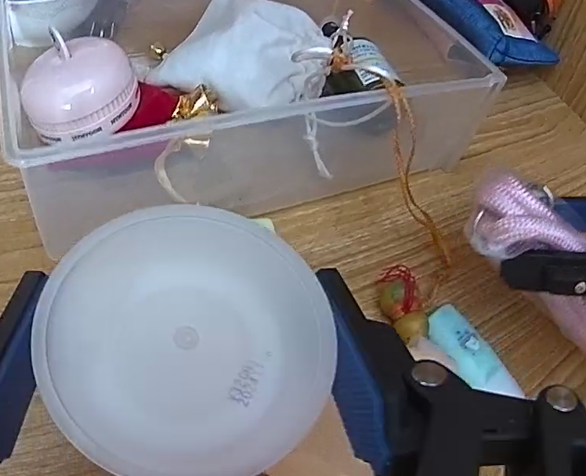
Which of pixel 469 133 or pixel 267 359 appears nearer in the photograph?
pixel 267 359

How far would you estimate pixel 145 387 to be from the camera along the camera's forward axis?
0.282 feet

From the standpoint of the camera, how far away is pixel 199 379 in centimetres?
9.0

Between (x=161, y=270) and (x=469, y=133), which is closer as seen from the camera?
(x=161, y=270)

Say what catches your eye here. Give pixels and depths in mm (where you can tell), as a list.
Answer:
- dark bottle (365,67)
- pink round case (77,95): 196 mm
- round translucent white plastic container (183,347): 93 mm
- green tube (473,347): 206 mm
- clear plastic bin (435,121)
- white cloth pouch (247,51): 244 mm

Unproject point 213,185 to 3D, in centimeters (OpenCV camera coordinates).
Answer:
(-3.3, -2.2, 19.7)

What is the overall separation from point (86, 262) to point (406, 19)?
0.877ft

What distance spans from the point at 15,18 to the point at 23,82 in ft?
0.21

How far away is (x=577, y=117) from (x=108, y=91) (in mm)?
424

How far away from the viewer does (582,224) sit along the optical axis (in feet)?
0.69

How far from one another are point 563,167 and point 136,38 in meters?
0.34

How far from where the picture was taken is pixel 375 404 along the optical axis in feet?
0.26

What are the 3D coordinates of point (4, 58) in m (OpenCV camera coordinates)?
(-0.113, -0.070, 0.155)

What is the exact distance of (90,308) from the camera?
8.9 cm

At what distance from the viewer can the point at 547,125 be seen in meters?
0.37

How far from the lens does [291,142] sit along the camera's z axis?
19.6 cm

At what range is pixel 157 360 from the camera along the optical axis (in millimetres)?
90

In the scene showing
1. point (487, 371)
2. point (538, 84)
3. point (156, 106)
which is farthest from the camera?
point (538, 84)
